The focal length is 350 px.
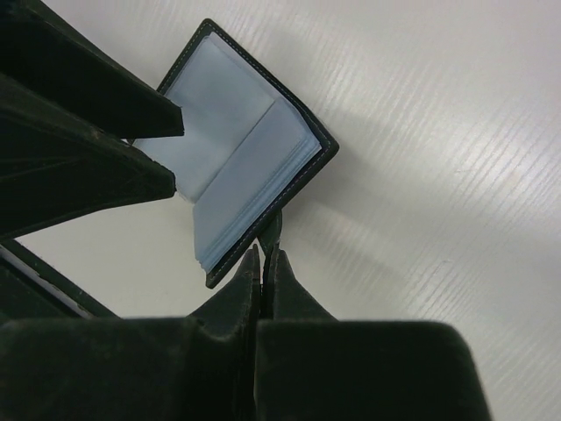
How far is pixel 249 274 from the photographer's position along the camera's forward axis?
0.365ft

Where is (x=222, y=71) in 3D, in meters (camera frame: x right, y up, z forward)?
(-0.038, 0.089, 0.217)

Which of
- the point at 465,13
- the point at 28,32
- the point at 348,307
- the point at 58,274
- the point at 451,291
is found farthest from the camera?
the point at 58,274

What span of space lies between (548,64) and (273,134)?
0.490ft

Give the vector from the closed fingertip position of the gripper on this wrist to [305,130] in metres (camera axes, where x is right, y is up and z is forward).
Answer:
(0.017, 0.060, 0.022)

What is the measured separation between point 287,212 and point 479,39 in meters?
0.146

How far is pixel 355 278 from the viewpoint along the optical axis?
0.227 meters

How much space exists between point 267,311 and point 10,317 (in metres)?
0.364

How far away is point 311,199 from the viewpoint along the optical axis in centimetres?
22.3

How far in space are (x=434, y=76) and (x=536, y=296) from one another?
0.462ft

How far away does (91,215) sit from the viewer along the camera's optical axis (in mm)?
279

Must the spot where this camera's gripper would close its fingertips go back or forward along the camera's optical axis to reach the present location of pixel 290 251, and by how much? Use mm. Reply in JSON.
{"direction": "forward", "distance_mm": 84}

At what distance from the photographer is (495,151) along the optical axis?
0.192 m

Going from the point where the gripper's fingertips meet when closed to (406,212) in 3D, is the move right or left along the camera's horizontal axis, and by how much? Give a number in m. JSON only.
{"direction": "right", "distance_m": 0.082}

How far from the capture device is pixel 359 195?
21.6 cm

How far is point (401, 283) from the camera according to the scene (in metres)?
0.220

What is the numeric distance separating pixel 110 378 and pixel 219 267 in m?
0.151

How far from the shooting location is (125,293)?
28.3 centimetres

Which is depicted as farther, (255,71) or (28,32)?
(255,71)

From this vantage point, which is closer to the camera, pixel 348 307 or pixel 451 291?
pixel 451 291

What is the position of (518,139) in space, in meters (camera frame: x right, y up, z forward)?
(0.130, 0.040, 0.188)

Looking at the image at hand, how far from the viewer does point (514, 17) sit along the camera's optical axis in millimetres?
179

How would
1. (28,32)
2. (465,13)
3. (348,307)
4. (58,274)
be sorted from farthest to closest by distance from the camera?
1. (58,274)
2. (348,307)
3. (465,13)
4. (28,32)

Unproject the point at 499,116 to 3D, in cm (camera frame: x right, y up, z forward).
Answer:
(12.0, 5.3, 18.8)

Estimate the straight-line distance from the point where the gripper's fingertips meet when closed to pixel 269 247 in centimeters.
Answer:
1.4

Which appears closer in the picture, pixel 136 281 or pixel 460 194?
pixel 460 194

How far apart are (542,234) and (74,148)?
0.232 meters
